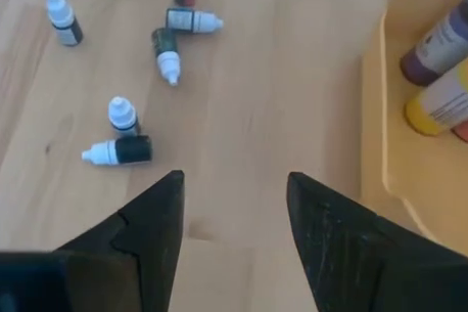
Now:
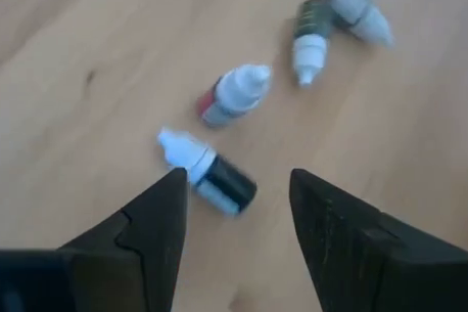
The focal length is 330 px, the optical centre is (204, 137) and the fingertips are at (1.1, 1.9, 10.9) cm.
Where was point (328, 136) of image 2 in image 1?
[208, 106]
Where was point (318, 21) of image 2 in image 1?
[163, 43]
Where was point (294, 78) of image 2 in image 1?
[167, 82]
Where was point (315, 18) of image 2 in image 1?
[161, 41]
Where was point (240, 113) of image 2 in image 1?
[128, 125]
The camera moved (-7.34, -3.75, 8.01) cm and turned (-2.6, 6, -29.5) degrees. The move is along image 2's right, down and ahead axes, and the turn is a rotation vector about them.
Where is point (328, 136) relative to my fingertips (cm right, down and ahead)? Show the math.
In image 1: (208, 106)
Lens distortion: small
Without the rotation = (208, 106) rotated by (2.6, -6, 29.5) degrees = (193, 89)
Shift in x = 193 - 328 = -135 px
Pixels from centre = 193 - 204 = -11 px
Depth = (focal length * move right - pixels from centre * move ahead) / shift = (330 * (-7.34) - (-11) * 8.01) / (-135) = (-2422.2 - (-88.11)) / (-135) = -2334.09 / (-135) = 17.3 cm
Right of the camera = (x - centre x) * depth / focal length = (328 - 204) * 17.3 / 330 = 6.5 cm
Down from the camera = (y - centre y) * depth / focal length = (136 - 137) * 17.3 / 330 = -0.1 cm
Offset = (right, down, depth) - fingertips = (6.5, -0.1, 17.3) - (1.1, 1.9, 10.9) = (5.4, -2.0, 6.4) cm
Between the fingers? no
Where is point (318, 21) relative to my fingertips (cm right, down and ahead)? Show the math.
In image 1: (163, 43)
Lens distortion: small
Without the rotation = (163, 43) rotated by (2.6, -6, 29.5) degrees = (185, 9)
Shift in x = 185 - 318 = -133 px
Pixels from centre = 185 - 204 = -19 px
Depth = (focal length * move right - pixels from centre * move ahead) / shift = (330 * (-7.34) - (-19) * 8.01) / (-133) = (-2422.2 - (-152.19)) / (-133) = -2270.01 / (-133) = 17.1 cm
Right of the camera = (x - centre x) * depth / focal length = (318 - 204) * 17.1 / 330 = 5.9 cm
Down from the camera = (y - centre y) * depth / focal length = (21 - 137) * 17.1 / 330 = -6.0 cm
Offset = (right, down, depth) - fingertips = (5.9, -6.0, 17.1) - (1.1, 1.9, 10.9) = (4.8, -7.9, 6.2) cm
Between the fingers? no
